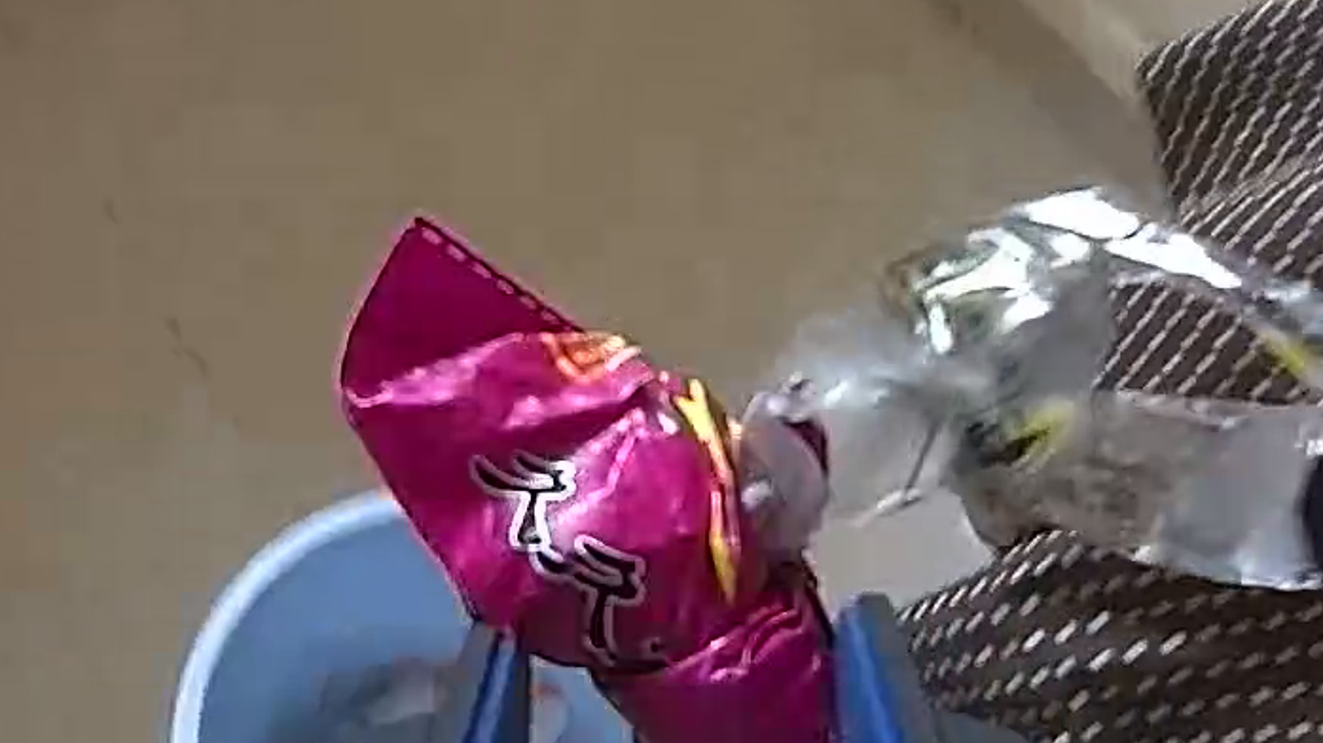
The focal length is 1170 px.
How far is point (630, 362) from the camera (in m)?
0.129
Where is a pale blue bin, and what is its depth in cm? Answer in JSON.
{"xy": [287, 592], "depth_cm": 48.0}
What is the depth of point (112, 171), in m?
0.843
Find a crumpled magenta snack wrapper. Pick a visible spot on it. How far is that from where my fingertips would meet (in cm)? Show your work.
Where the fingertips would meet: pixel (672, 647), depth ≈ 13.1 cm
Crumpled magenta snack wrapper: pixel (609, 514), depth ≈ 11.6 cm
Forward = object depth − fingertip depth = 11.6 − 13.1 = -1.5 cm
Right of the fingertips ≈ -0.6 cm
Down from the fingertips ≈ -1.8 cm
Total distance = √(forward² + right² + down²) = √((-1.5)² + (-0.6)² + (-1.8)²) = 2.4 cm
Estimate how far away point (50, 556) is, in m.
0.677
